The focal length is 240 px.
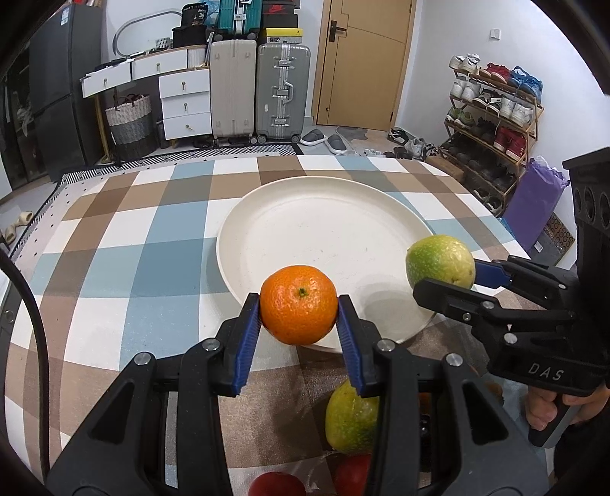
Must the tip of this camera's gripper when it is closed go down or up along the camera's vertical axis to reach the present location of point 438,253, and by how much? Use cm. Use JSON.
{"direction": "up", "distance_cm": 2.6}

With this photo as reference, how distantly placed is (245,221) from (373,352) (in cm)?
19.1

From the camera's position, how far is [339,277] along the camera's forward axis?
0.207 metres

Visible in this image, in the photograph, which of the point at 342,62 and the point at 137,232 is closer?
the point at 137,232

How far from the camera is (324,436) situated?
113 mm

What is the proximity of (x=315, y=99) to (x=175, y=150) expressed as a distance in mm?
1386

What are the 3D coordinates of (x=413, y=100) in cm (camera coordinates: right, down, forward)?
(122.6, -148.6, 195.8)

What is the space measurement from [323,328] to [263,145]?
1.775m

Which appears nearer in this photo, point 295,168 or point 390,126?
point 295,168

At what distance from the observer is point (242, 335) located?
0.082 m

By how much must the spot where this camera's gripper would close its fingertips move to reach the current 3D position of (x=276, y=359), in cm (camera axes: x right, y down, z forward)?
(-1.6, 5.2, 2.4)

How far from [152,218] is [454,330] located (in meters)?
0.357

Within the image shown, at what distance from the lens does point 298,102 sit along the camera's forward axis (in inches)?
57.60

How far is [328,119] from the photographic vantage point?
2167 millimetres

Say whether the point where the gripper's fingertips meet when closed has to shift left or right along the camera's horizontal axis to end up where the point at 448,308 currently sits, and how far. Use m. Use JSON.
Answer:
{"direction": "right", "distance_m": 0.078}

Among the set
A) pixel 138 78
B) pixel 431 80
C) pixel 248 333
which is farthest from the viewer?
pixel 431 80

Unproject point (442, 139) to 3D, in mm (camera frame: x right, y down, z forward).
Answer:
(1332, -924, 1723)

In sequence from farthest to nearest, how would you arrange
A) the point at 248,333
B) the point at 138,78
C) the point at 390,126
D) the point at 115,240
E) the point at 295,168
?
the point at 390,126
the point at 138,78
the point at 295,168
the point at 115,240
the point at 248,333

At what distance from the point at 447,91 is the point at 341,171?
2091 millimetres

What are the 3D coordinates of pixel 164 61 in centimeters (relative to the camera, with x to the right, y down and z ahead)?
(-91.4, -121.9, 105.7)

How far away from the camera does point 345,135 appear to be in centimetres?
205.0

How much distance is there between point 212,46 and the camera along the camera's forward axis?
3.530 feet

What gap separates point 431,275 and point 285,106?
1.667m

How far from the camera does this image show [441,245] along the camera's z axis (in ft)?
0.427

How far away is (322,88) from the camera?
1915 mm

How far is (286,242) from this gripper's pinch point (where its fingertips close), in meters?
0.109
